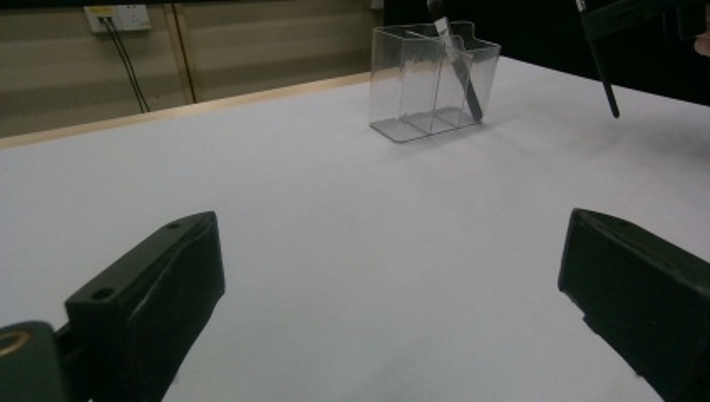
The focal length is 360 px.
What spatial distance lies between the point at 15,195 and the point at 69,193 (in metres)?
0.039

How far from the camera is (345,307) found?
0.663ft

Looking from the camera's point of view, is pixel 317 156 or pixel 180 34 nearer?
pixel 317 156

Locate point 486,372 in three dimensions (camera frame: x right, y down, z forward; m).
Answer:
(0.062, 0.081, 0.172)

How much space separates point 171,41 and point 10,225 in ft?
4.179

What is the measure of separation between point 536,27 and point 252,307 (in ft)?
3.577

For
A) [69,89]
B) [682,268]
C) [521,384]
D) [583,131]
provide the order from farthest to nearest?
[69,89] > [583,131] > [521,384] > [682,268]

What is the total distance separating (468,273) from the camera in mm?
226

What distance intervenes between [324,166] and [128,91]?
127.4cm

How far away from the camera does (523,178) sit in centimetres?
32.3

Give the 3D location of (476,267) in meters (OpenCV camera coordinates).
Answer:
(0.077, 0.042, 0.230)

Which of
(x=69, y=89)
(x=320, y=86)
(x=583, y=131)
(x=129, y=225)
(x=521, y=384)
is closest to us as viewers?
(x=521, y=384)

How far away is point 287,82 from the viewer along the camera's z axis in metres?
1.648

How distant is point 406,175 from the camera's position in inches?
12.62

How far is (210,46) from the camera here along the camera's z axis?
1.390m

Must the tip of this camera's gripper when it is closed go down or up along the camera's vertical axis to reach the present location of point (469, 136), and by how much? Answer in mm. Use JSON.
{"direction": "up", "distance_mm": 78}

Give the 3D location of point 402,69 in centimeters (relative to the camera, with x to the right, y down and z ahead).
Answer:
(4.3, -12.0, 32.8)

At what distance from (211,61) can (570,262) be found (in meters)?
1.573

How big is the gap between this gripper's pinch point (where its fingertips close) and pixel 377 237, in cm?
13.9

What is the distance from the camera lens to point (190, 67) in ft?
4.536

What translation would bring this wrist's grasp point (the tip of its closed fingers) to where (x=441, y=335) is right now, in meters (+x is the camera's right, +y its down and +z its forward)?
(0.035, 0.062, 0.075)

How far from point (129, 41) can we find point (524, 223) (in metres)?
1.410

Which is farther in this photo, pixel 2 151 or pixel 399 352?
pixel 2 151

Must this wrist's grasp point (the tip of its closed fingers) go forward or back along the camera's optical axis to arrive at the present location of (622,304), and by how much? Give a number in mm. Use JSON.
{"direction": "back", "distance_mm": 40}

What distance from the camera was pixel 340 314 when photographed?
198 millimetres

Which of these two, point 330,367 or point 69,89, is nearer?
point 330,367

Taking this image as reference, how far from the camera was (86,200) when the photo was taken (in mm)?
277
